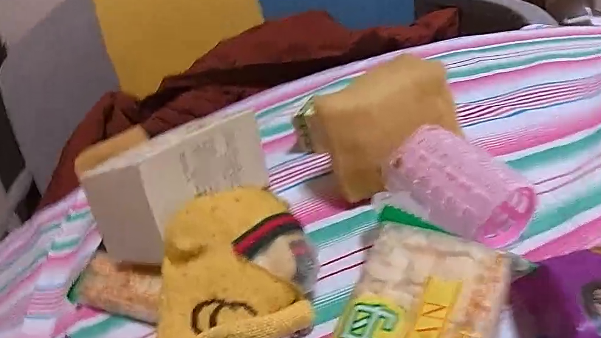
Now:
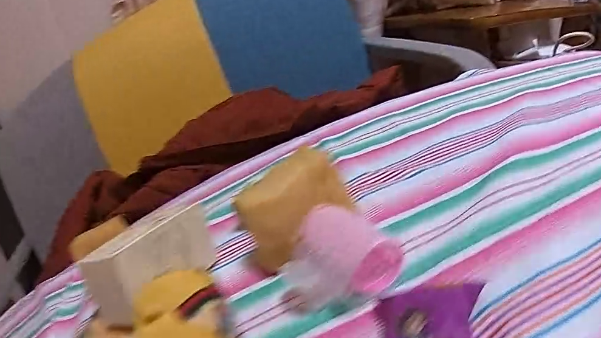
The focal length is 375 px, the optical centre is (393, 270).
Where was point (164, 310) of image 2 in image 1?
[212, 244]
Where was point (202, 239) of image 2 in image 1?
[254, 156]
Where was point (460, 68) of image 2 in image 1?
[524, 20]
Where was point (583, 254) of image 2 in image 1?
out of view
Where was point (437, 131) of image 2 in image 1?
[524, 74]
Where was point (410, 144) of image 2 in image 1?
[497, 83]
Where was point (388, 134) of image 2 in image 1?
[471, 69]
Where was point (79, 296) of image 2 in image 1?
[80, 227]
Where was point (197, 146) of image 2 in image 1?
[232, 66]
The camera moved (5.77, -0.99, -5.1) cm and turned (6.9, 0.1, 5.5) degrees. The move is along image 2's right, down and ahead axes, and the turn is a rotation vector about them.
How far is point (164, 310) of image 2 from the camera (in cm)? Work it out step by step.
Match in image 1: (212, 244)
Lens distortion: too large to triangulate
Depth ≈ 17.3 cm
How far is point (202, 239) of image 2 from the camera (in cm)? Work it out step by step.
Match in image 1: (254, 156)
Lens distortion: too large to triangulate
Depth ≈ 25.7 cm
